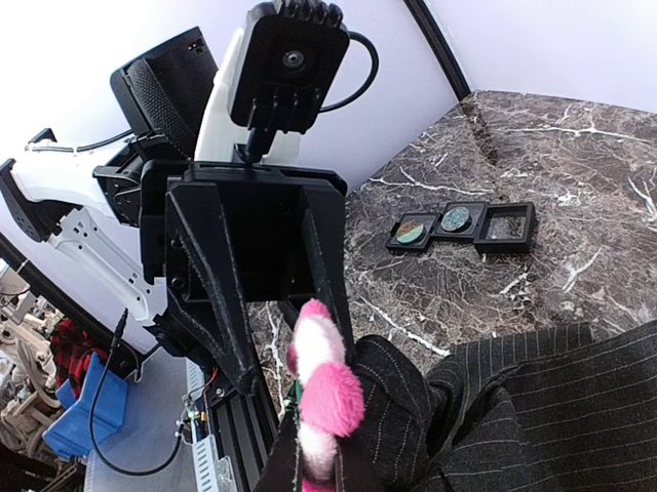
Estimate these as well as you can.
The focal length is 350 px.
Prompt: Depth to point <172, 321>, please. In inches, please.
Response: 19 inches

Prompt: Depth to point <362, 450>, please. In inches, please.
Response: 3 inches

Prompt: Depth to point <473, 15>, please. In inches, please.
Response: 22 inches

